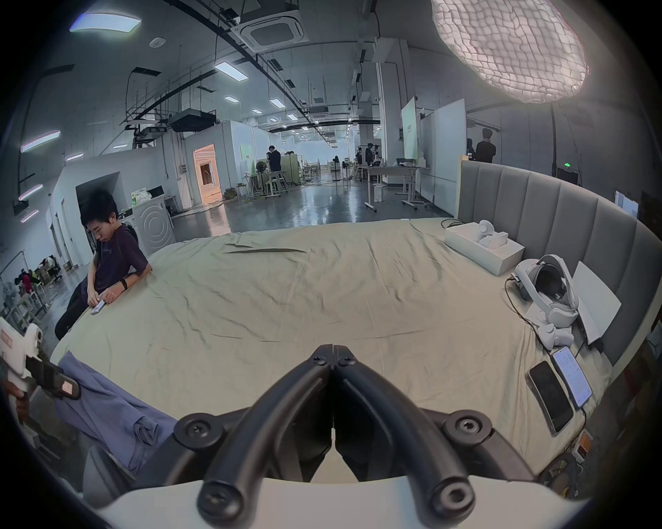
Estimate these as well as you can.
Can you see whether pixel 193,130 or pixel 420,172 is farther from the camera? Format: JSON
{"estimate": "pixel 193,130"}
Please report how much more distance separates the camera from pixel 480,202 than from pixel 477,384. In m, please. Format: JSON
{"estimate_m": 0.52}
Estimate depth: pixel 210,184. In m, please. Format: JSON
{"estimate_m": 6.26}
distance from camera to pixel 242,144 in m? Format: JSON
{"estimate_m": 5.80}
